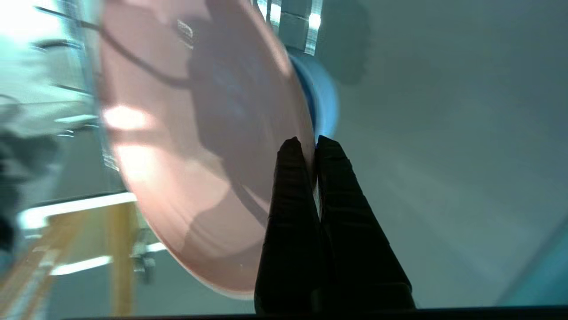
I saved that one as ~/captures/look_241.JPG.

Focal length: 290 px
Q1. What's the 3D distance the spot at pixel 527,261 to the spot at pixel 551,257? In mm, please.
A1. 17 millimeters.

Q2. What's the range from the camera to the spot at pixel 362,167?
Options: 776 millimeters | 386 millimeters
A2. 386 millimeters

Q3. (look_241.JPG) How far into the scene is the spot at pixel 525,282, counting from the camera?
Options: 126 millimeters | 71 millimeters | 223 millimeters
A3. 223 millimeters

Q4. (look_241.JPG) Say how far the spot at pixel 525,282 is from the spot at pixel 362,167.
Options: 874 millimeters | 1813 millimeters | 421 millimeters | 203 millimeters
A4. 203 millimeters

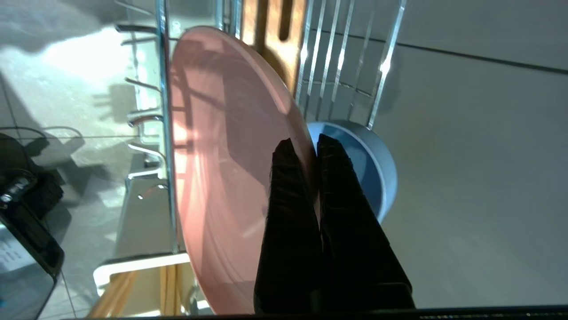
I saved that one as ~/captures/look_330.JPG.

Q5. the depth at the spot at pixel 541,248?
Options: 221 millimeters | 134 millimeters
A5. 221 millimeters

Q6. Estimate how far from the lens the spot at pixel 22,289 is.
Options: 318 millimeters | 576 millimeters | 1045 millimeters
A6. 576 millimeters

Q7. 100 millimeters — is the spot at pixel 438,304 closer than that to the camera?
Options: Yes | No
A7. No

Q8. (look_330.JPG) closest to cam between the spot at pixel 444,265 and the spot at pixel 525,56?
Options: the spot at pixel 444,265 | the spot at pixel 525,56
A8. the spot at pixel 525,56

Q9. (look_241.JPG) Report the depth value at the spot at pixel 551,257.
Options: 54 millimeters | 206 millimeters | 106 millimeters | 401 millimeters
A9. 206 millimeters

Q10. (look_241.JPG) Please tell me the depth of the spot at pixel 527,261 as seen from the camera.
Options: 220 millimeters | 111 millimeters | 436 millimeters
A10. 220 millimeters

